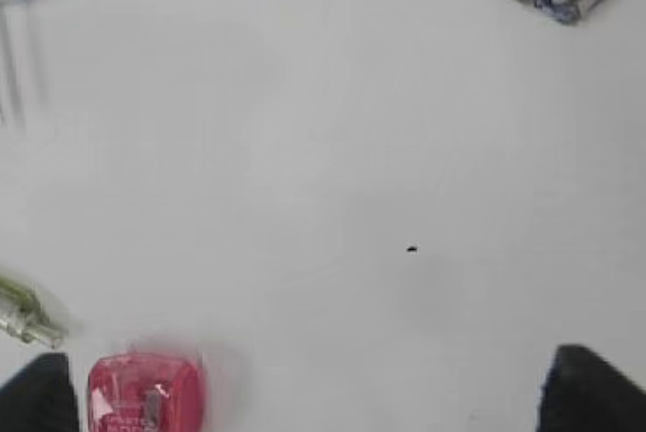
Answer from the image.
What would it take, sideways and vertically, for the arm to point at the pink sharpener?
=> left by 5.1 cm, then down by 11.5 cm
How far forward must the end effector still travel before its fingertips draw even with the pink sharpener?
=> 13.7 cm
